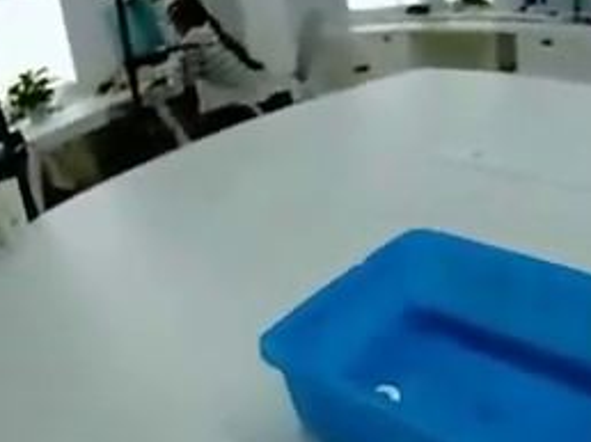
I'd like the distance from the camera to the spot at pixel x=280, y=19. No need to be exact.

396 centimetres

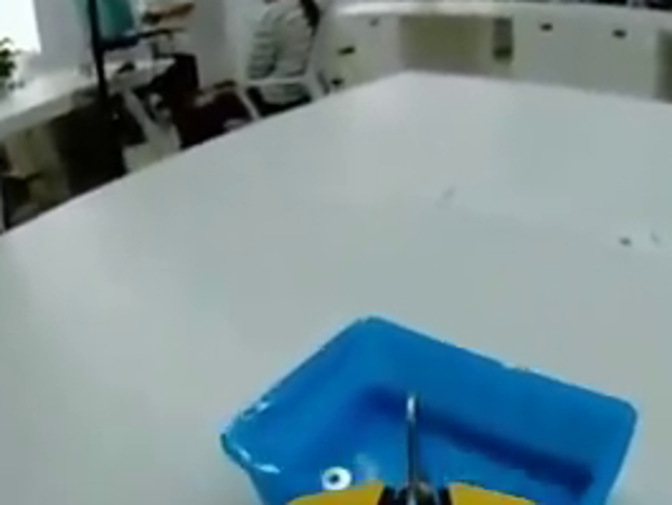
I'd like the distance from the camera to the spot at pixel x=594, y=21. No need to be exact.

218 centimetres

